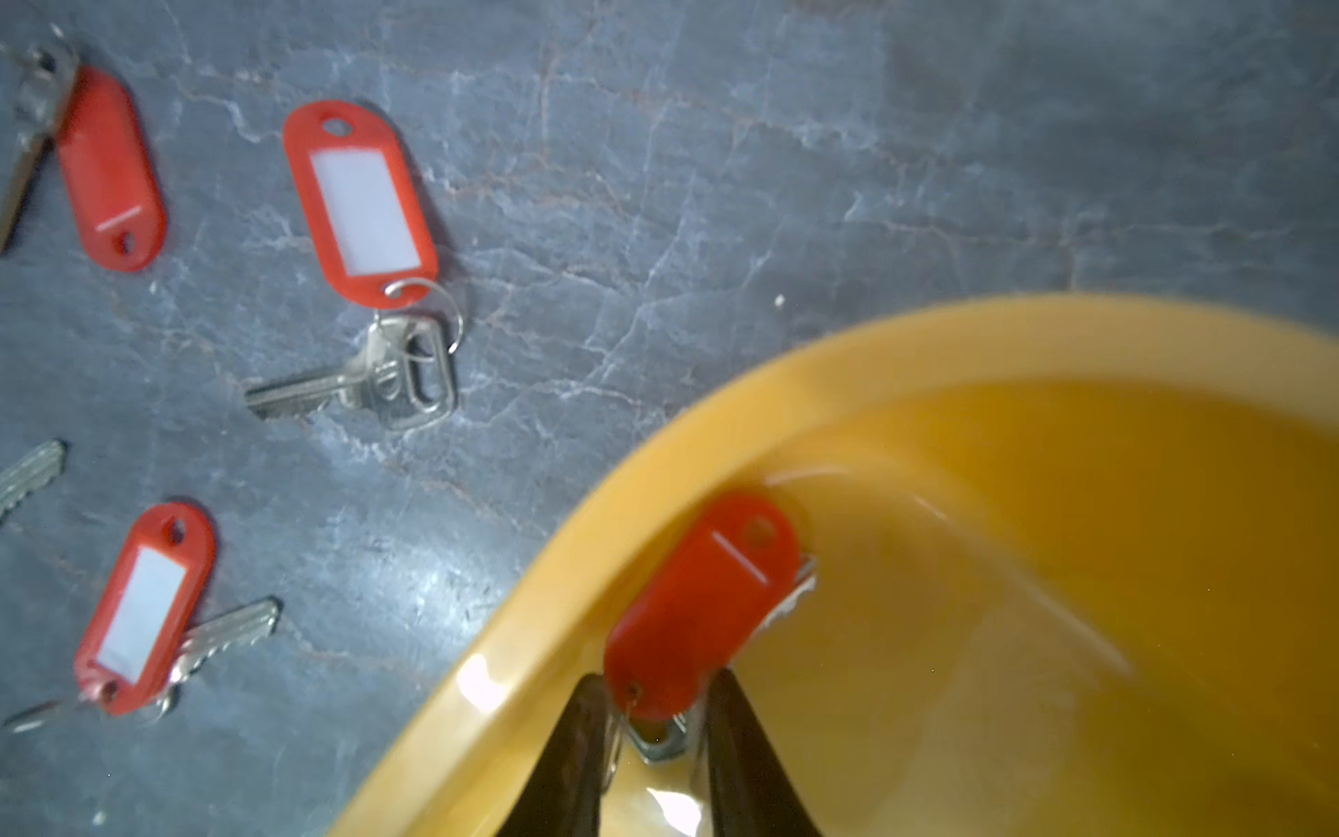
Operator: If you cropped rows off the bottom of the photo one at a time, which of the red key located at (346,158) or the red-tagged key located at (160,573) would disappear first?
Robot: The red-tagged key.
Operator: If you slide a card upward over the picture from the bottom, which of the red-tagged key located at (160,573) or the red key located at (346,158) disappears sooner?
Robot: The red-tagged key.
